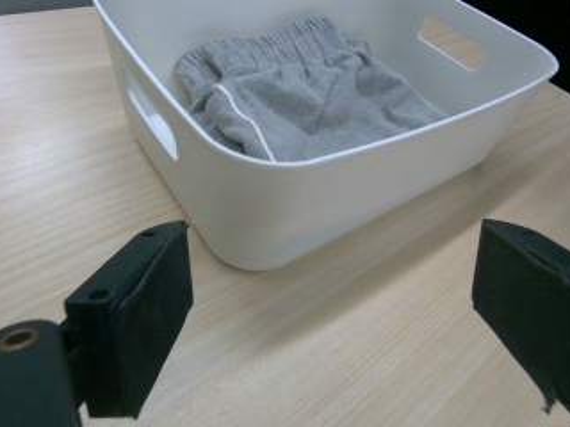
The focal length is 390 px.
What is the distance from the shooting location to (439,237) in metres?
0.268

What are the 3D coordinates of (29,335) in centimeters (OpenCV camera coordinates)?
(-4.1, 2.0, 6.3)

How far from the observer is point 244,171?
0.155 m

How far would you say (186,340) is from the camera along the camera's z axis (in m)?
0.197

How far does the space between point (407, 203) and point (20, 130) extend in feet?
0.928

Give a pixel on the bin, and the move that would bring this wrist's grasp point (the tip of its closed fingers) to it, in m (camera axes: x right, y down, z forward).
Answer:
(300, 191), offset (-0.009, -0.016, 0.057)

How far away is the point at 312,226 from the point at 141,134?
0.134m

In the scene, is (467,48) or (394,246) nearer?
(394,246)

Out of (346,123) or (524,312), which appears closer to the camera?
(524,312)

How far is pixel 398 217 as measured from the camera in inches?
10.87

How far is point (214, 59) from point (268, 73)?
0.156 ft

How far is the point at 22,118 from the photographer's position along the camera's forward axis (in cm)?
28.7

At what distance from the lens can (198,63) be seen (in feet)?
0.969

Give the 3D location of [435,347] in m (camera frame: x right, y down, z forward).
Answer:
(0.085, 0.076, 0.213)

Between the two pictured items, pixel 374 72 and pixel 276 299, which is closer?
pixel 276 299

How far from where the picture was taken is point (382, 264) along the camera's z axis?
24.6 cm

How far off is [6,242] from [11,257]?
0.011m

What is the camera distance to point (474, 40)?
0.313 m
